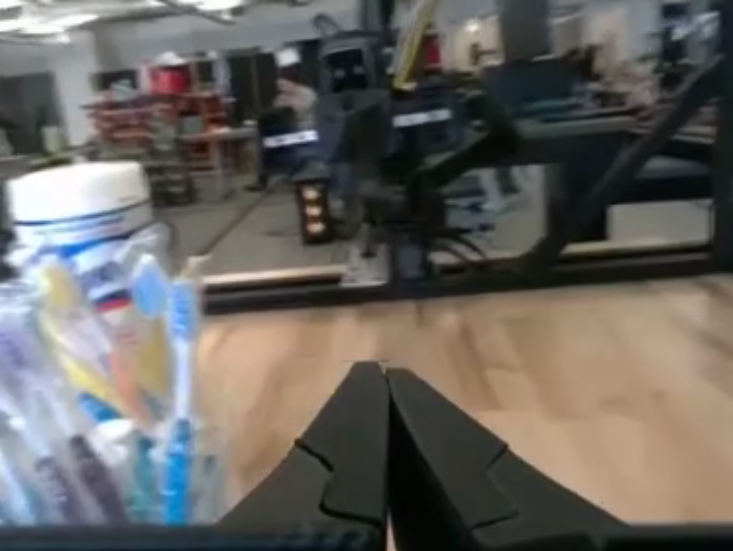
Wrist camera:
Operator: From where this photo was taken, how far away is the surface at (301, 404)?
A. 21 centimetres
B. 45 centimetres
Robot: B
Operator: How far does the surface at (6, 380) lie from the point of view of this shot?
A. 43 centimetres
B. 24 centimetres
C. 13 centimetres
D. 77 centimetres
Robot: B
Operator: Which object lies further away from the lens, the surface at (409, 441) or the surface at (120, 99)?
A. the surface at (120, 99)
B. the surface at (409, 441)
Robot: A
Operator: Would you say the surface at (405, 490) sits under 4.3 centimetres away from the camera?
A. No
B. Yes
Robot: A
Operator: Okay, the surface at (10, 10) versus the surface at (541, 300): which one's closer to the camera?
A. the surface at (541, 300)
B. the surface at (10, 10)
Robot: A
